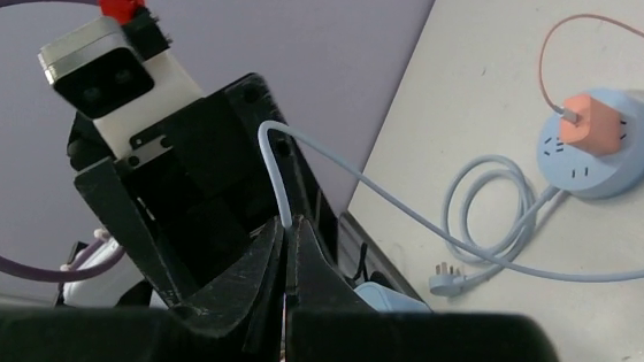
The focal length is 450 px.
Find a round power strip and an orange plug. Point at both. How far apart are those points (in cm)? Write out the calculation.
Round power strip: at (591, 177), depth ≈ 40.0 cm
Orange plug: at (593, 135), depth ≈ 37.2 cm
Gap across the image ≈ 3.9 cm
Depth gap = 40.0 - 37.2 = 2.8 cm
Straight-line distance = √(gap across the image² + depth gap²) = √(3.9² + 2.8²) = 4.8 cm
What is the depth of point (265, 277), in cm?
9.2
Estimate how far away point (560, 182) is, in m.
0.428
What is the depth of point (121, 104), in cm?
24.9
